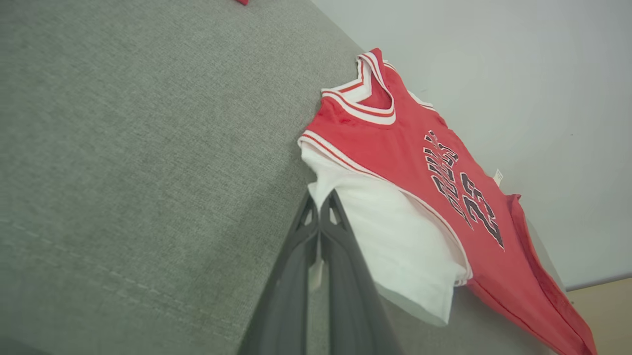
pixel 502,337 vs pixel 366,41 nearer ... Pixel 502,337
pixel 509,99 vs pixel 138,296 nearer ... Pixel 138,296
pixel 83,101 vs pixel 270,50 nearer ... Pixel 83,101
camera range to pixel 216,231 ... 13.1 centimetres
